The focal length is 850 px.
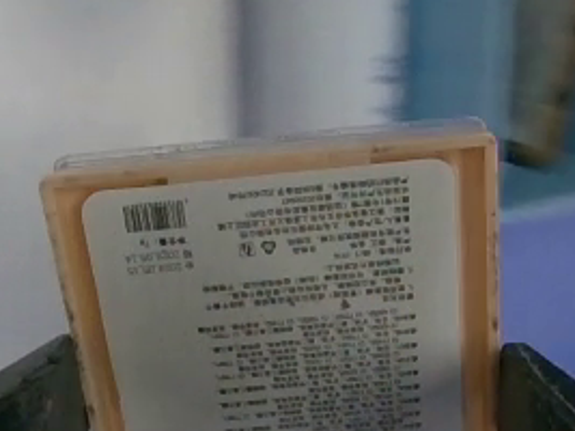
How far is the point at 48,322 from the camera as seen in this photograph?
0.270 m

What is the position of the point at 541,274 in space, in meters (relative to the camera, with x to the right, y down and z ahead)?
(0.110, 0.026, 0.362)

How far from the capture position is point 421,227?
129 millimetres

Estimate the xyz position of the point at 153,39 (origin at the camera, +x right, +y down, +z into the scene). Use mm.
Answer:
(-40, -52, 258)

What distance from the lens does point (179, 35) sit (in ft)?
0.857

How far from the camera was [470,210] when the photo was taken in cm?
12.9

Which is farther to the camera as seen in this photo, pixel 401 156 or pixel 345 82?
pixel 345 82

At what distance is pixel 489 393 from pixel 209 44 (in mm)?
163

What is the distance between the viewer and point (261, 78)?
261 mm

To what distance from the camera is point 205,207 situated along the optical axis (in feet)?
0.415

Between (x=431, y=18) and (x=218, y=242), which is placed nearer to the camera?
(x=218, y=242)

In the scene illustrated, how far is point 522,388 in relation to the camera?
0.124 metres

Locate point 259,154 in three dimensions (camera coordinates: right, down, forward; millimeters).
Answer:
(-4, -9, 125)

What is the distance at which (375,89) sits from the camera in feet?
0.816

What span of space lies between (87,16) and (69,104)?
26 mm

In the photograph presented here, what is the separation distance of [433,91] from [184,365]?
149 mm

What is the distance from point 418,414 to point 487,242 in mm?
31

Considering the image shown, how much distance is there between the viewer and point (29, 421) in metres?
0.118

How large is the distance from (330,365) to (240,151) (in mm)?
38

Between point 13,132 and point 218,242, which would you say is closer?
point 218,242
